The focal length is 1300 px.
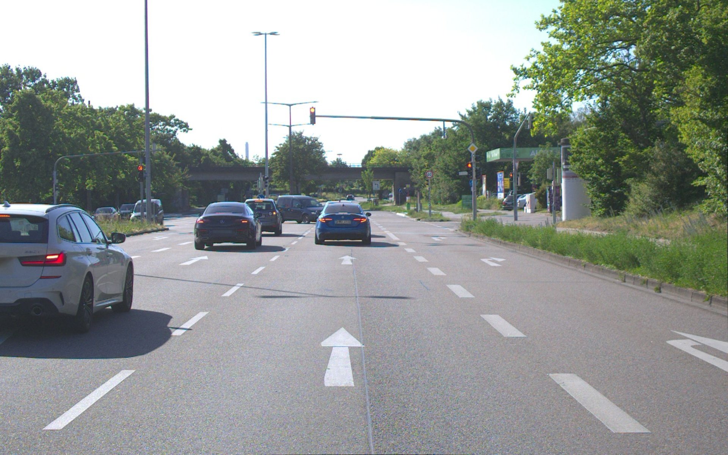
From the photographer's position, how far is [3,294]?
1325cm

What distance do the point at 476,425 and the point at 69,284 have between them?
6111mm

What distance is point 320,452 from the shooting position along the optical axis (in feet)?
25.7

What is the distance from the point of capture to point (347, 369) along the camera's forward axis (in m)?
11.7

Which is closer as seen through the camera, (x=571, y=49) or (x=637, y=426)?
(x=637, y=426)

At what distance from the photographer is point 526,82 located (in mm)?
51464

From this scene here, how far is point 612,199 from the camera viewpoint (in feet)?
176

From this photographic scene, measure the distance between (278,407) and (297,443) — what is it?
4.49 feet

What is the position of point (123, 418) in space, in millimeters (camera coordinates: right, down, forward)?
(-1621, 1322, 8858)

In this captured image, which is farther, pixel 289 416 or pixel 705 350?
pixel 705 350

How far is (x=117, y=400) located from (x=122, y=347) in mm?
3505

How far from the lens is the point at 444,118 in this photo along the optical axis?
63.7 metres

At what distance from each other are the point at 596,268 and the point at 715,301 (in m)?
9.83

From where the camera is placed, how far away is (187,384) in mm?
10583

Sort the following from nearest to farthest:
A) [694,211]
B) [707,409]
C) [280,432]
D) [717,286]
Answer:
[280,432] → [707,409] → [717,286] → [694,211]

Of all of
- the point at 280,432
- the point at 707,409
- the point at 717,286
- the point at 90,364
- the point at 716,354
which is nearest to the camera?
the point at 280,432

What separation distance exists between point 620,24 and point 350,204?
17.5m

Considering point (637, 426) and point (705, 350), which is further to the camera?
point (705, 350)

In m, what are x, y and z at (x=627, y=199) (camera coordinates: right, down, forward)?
(10.85, -0.95, 53.06)

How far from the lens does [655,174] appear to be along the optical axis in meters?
49.3

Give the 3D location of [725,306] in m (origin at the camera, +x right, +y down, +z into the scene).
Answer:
(5.22, 1.19, 18.61)

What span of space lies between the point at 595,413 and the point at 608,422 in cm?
44

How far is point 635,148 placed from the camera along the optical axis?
4971cm
